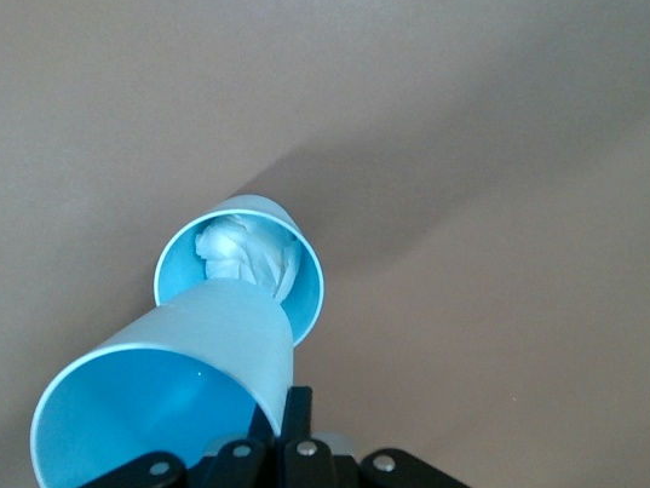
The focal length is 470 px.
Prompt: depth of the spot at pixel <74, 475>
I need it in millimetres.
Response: The camera is 137 mm from the spot at pixel <74, 475>.

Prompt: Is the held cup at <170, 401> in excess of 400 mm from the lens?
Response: nope

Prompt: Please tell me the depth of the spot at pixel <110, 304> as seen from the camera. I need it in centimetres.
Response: I'd say 29.6 cm.

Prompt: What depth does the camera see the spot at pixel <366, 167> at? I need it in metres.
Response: It's 0.284 m away.

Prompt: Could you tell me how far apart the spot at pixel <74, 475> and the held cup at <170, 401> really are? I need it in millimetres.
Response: Straight line: 48 mm.

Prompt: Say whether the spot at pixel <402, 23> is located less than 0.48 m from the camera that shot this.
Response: yep

